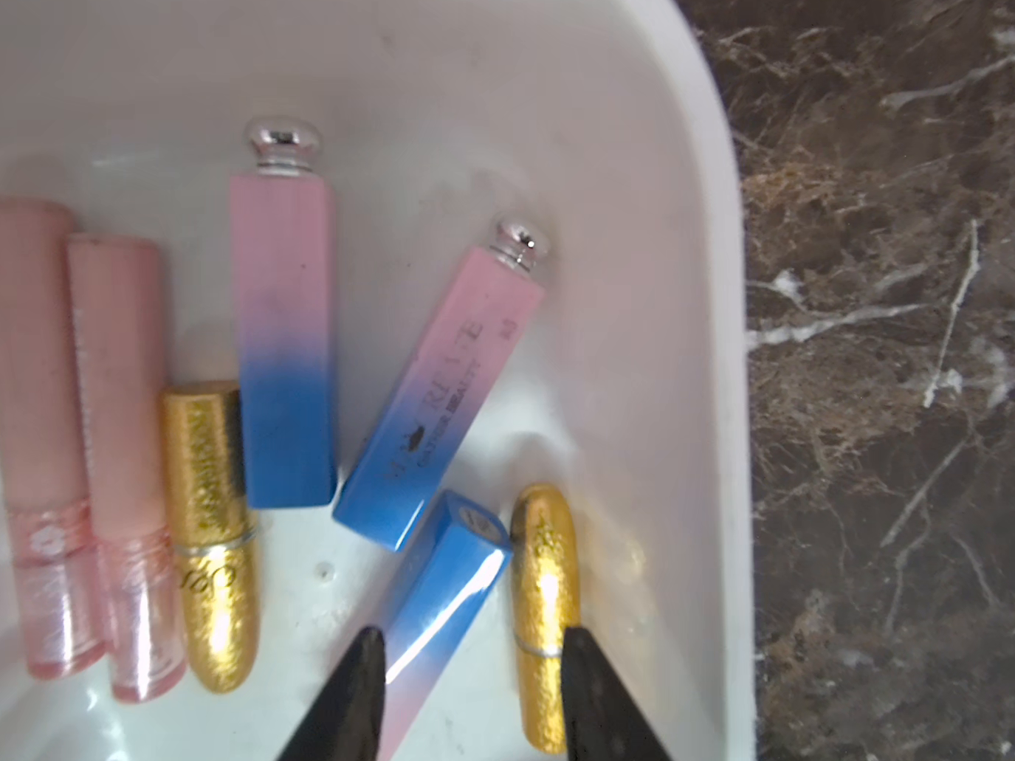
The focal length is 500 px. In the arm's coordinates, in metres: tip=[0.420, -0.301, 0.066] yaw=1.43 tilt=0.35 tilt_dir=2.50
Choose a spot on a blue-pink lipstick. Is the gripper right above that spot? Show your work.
Blue-pink lipstick: at (449, 598)
Spot straight below the gripper: (455, 571)
Offset right in the image ≈ -0.002 m
Offset up in the image ≈ -0.006 m
Image right, in the arm's axes = (cos(yaw), sin(yaw)) = (cos(1.43), sin(1.43)) = (0.140, 0.990)
Image up, in the arm's axes = (-sin(yaw), cos(yaw)) = (-0.990, 0.140)
Move = offset right · image right + offset up · image up = -0.002 · (0.140, 0.990) + (-0.006) · (-0.990, 0.140) = (0.006, -0.003) m
Target = tip + move = (0.420, -0.301) + (0.006, -0.003) = (0.426, -0.304) m
Distance to move = √(0.006² + (-0.003)²) = 0.007 m
Lined up (within 0.02 m)? 0.007 < 0.02, so yes
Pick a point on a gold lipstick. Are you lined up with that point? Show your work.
Gold lipstick: at (547, 621)
Spot straight below the gripper: (455, 571)
Offset right in the image ≈ 0.024 m
Offset up in the image ≈ -0.016 m
Image right, in the arm's axes = (cos(yaw), sin(yaw)) = (cos(1.43), sin(1.43)) = (0.140, 0.990)
Image up, in the arm's axes = (-sin(yaw), cos(yaw)) = (-0.990, 0.140)
Move = offset right · image right + offset up · image up = 0.024 · (0.140, 0.990) + (-0.016) · (-0.990, 0.140) = (0.019, 0.022) m
Target = tip + move = (0.420, -0.301) + (0.019, 0.022) = (0.439, -0.279) m
Distance to move = √(0.019² + 0.022²) = 0.029 m
Lined up (within 0.02 m)? 0.029 ≥ 0.02, so no
